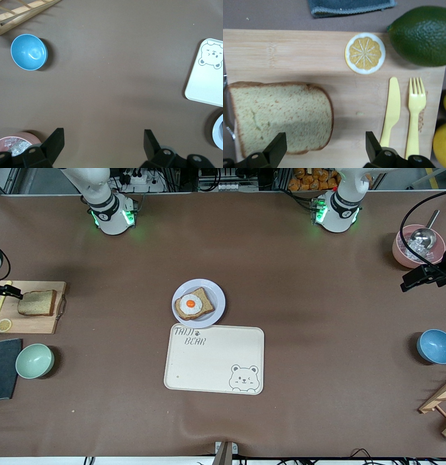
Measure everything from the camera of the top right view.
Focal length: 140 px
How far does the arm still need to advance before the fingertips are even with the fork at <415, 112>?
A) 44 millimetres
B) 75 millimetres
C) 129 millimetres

A) 44 millimetres

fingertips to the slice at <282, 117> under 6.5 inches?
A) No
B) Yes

B) Yes

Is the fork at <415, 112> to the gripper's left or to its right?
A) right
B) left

A) right

